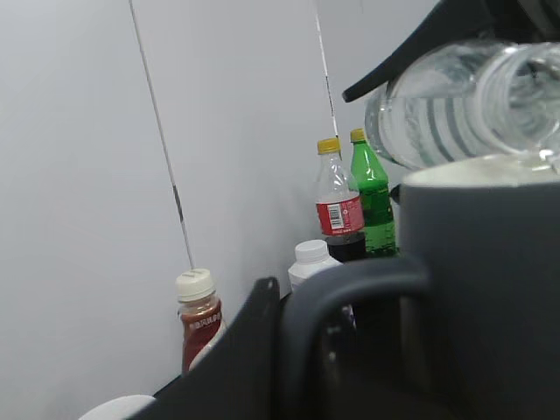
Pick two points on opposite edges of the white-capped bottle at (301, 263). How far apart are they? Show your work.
Real size ≈ 5.4 cm
Endpoints: (288, 271), (327, 250)
Size in the image = √((327 − 288)² + (271 − 250)²) = 44 px
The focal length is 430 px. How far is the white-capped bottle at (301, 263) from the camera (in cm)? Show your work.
Depth = focal length × real size ÷ size in the image = 430 × 5.4 ÷ 44 = 52.8 cm
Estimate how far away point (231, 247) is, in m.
0.609
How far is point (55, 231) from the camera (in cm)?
43.1
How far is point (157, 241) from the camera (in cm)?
51.8
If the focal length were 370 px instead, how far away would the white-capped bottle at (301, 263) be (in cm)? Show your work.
Depth = focal length × real size ÷ size in the image = 370 × 5.4 ÷ 44 = 45.4 cm
